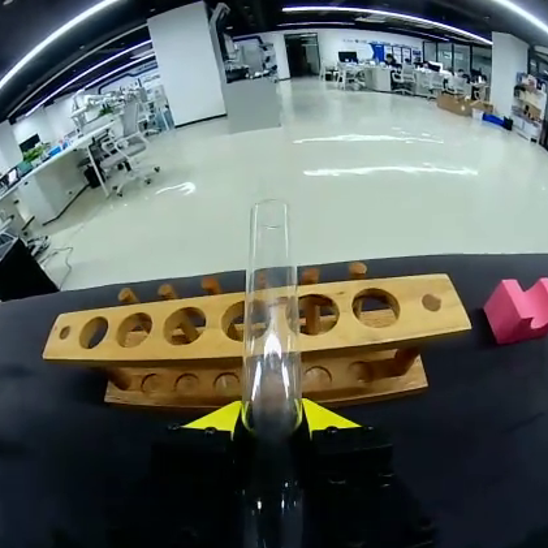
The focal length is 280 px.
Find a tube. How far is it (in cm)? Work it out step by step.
Location: (272, 391)
Opposite edges: (242, 411), (301, 411)
Apparent size = 301 - 242 = 59 px
Actual size ≈ 2.0 cm
Depth = focal length · actual size / apparent size = 280 · 2.0 / 59 = 9.5 cm
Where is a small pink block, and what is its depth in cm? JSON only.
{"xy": [509, 311], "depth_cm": 16.4}
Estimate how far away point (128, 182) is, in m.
2.478
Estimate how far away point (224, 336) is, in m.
0.118
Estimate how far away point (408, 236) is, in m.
1.493
